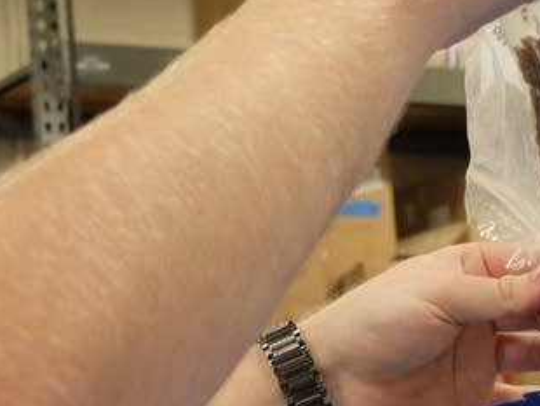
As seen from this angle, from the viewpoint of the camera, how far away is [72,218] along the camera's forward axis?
0.49 meters

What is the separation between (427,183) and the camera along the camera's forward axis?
2717 millimetres

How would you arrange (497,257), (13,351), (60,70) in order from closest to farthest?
(13,351), (497,257), (60,70)

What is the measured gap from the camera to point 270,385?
108 cm

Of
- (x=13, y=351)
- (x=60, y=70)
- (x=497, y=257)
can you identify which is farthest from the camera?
(x=60, y=70)

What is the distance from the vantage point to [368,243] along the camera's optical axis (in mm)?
2377

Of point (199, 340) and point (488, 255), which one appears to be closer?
point (199, 340)

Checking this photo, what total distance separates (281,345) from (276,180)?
55cm

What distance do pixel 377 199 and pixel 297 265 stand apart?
187 centimetres

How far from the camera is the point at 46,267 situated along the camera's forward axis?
0.48 meters

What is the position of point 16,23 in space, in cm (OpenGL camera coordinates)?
(-46, 33, -270)

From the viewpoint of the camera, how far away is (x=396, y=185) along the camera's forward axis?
9.50ft

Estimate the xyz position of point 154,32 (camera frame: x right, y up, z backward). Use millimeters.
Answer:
(-221, 327, -2829)

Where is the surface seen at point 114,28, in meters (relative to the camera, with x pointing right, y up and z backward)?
(-0.29, 0.33, -2.80)

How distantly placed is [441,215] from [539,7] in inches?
70.2

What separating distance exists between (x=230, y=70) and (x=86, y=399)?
0.46ft

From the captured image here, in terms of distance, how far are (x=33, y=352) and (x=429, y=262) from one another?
616 millimetres

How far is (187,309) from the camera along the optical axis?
506 mm

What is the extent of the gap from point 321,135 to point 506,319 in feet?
1.62

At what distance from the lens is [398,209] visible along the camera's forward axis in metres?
2.80

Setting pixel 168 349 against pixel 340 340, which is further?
pixel 340 340

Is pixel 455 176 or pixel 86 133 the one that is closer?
pixel 86 133

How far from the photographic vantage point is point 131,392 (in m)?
0.49
